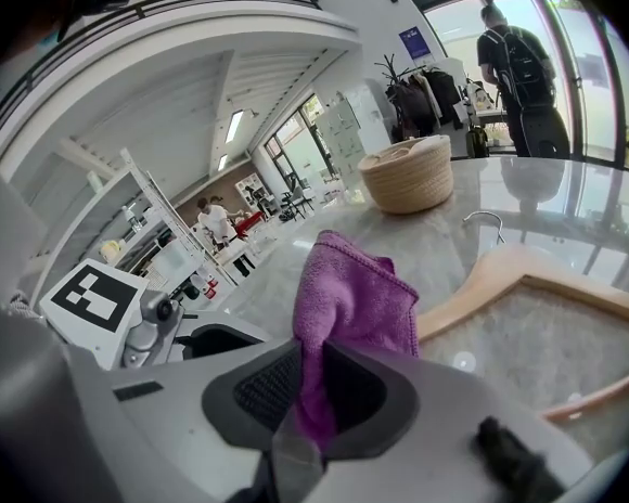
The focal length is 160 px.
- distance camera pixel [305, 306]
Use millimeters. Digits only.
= 99
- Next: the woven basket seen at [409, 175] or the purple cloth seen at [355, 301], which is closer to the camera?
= purple cloth
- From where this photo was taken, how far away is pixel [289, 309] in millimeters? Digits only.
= 212
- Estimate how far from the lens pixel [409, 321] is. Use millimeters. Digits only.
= 98
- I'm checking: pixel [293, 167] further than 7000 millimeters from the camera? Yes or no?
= No
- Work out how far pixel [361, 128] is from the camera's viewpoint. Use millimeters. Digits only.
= 2183
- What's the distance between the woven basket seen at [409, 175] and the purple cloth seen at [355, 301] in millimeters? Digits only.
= 208
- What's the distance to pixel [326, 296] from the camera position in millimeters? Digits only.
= 100
